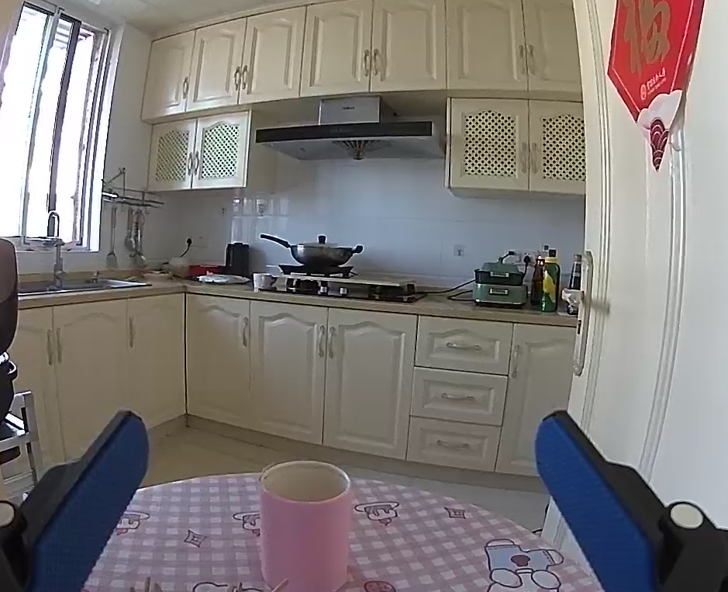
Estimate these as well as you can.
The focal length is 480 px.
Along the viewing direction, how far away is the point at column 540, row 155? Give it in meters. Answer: 1.998 m
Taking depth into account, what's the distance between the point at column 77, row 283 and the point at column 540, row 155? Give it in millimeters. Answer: 2313 mm
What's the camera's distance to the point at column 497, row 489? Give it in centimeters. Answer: 186.9 cm
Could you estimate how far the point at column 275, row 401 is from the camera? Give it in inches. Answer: 87.4 in
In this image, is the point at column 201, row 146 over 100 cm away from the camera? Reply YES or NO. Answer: YES
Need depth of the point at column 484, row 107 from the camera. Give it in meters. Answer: 2.047 m
